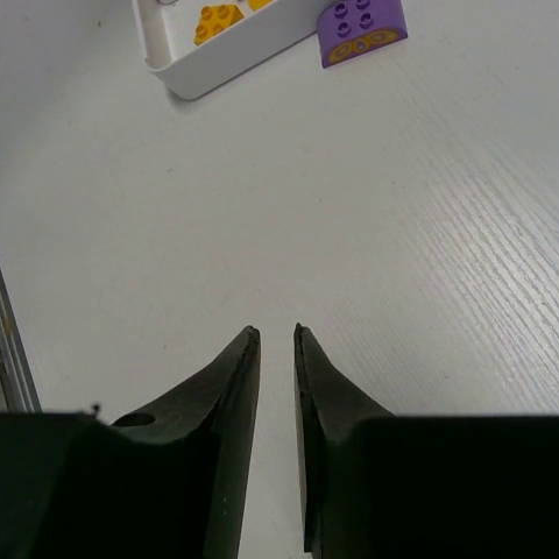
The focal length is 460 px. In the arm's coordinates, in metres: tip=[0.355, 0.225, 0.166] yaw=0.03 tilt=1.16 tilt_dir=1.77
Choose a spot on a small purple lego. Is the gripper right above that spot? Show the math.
Small purple lego: pixel (354, 28)
Where the gripper would land: (374, 367)
Error right in the image ≈ 0.001 m
Error up in the image ≈ 0.227 m
Image right, in the arm's axes = (cos(yaw), sin(yaw)) = (cos(0.03), sin(0.03)) = (1.000, 0.030)
Image up, in the arm's axes = (-sin(yaw), cos(yaw)) = (-0.030, 1.000)
Move = error right · image right + error up · image up = 0.001 · (1.000, 0.030) + 0.227 · (-0.030, 1.000) = (-0.006, 0.227) m
Target = tip + move = (0.355, 0.225) + (-0.006, 0.227) = (0.349, 0.452) m
Length of the move = √((-0.006)² + 0.227²) = 0.227 m
Lined up (within 0.02 m)? 0.227 ≥ 0.02, so no
